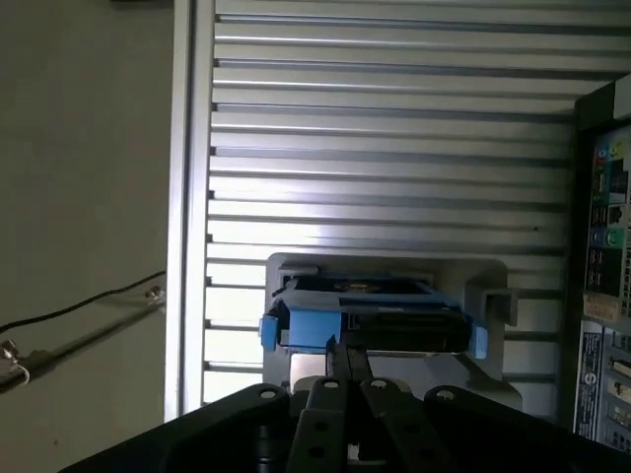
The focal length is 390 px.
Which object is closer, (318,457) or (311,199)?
(318,457)

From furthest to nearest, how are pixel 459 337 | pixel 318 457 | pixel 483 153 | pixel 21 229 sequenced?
pixel 21 229
pixel 483 153
pixel 459 337
pixel 318 457

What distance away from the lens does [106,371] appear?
1.205 metres

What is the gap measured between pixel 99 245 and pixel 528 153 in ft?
3.942

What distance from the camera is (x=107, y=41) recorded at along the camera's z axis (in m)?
1.175

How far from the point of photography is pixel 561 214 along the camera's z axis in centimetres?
34.9

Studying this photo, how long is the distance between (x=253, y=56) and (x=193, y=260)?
0.193m

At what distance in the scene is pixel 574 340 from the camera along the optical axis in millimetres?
333

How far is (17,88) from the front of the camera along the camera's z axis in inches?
46.81

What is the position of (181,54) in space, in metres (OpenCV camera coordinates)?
(-0.120, -0.169, 0.349)

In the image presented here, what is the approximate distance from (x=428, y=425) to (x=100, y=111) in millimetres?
1359

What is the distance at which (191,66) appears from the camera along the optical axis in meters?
0.354

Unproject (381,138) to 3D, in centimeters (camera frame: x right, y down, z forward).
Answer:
(5.9, -9.3, 34.9)

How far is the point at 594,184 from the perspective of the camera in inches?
12.77

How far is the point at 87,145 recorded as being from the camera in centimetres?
118.4

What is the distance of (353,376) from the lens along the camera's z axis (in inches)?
5.05

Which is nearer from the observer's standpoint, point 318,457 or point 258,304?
point 318,457

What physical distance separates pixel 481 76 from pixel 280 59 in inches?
7.09

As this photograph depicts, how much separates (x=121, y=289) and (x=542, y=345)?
1.142 meters

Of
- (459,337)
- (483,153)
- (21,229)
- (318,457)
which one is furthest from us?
(21,229)

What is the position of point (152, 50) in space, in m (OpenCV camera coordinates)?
(-0.489, -0.576, 1.164)

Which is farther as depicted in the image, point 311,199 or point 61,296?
point 61,296

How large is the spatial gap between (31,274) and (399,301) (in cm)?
134.3
